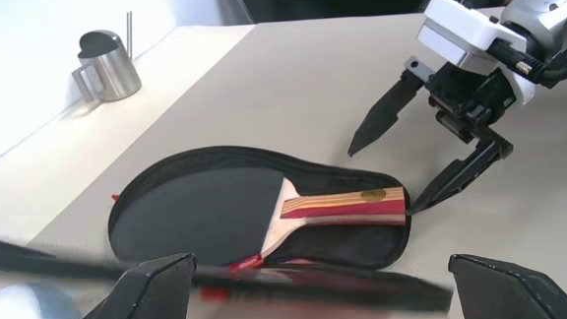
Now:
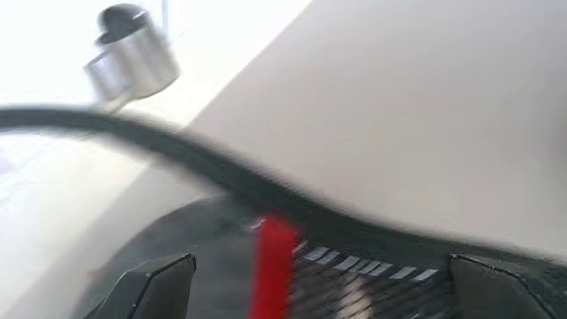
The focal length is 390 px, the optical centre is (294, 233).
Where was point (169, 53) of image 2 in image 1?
[133, 69]
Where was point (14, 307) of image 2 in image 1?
[44, 229]
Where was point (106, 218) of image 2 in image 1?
[107, 173]
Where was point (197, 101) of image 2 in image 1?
[163, 102]
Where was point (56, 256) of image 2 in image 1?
[70, 198]
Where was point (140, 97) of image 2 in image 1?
[109, 101]
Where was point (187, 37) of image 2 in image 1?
[143, 60]
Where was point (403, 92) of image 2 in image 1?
[313, 90]
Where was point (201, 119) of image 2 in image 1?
[171, 112]
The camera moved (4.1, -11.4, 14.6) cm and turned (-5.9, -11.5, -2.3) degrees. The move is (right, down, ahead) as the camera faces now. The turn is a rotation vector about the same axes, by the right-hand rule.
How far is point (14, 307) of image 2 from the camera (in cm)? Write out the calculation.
In image 1: (44, 229)
Lens distortion: too large to triangulate
Depth ≈ 29.4 cm
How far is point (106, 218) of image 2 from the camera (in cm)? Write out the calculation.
In image 1: (107, 173)
Lens distortion: small
Without the rotation = (107, 173) rotated by (5.9, 11.5, 2.3) degrees = (196, 131)
Shift in x = 196 − 106 = 90 px
Pixels from centre = 196 − 294 = -98 px
Depth = (focal length × move right − pixels from centre × move ahead) ÷ shift = (390 × 4.1 − (-98) × 14.6) ÷ 90 = (1599 − (-1430.8)) ÷ 90 = 3029.8 ÷ 90 = 33.7 cm
